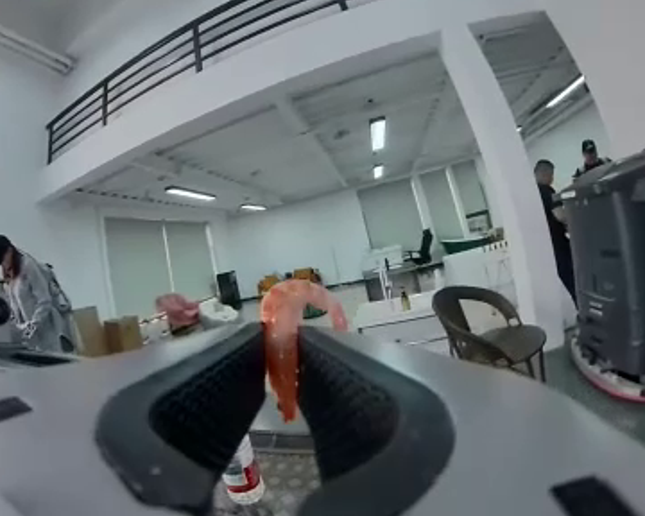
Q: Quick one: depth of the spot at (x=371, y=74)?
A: ~2.25 m
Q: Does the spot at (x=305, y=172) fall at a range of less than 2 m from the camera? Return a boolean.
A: false
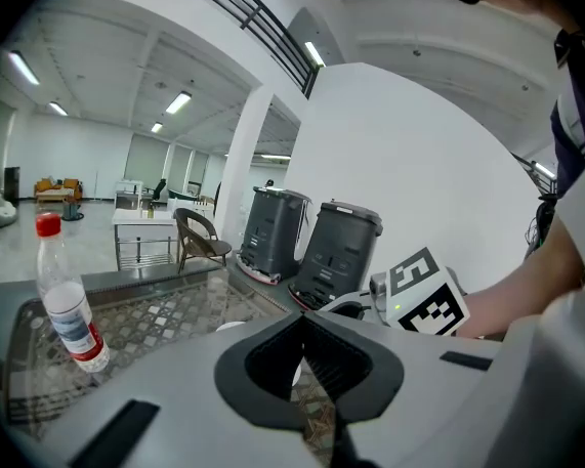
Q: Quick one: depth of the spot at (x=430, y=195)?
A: ~1.35 m
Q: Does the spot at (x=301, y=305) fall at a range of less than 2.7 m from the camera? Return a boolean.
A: true
